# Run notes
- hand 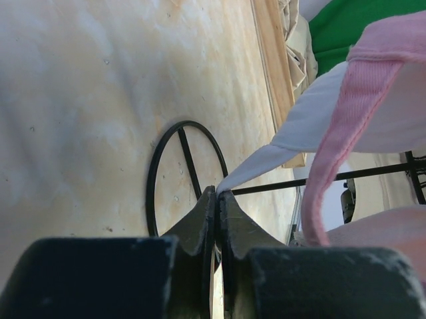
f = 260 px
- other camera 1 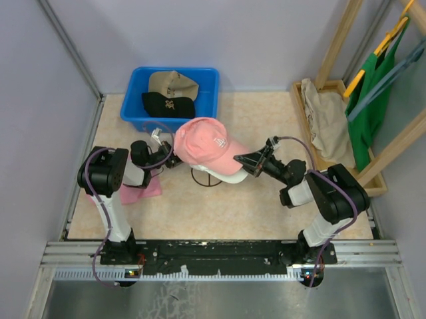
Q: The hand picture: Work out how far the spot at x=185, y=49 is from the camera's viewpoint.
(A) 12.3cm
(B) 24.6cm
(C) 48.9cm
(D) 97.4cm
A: B
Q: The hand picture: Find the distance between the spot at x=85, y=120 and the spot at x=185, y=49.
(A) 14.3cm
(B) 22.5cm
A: A
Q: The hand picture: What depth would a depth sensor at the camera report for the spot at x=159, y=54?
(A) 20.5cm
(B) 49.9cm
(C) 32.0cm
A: A
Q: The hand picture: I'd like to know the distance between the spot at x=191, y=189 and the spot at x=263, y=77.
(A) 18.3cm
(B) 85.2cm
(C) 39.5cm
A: C
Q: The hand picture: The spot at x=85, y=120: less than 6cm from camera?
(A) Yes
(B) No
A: B
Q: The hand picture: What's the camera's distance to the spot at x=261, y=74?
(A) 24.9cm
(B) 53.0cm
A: B
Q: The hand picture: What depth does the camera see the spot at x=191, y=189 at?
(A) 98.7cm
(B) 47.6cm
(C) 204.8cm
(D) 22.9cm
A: D
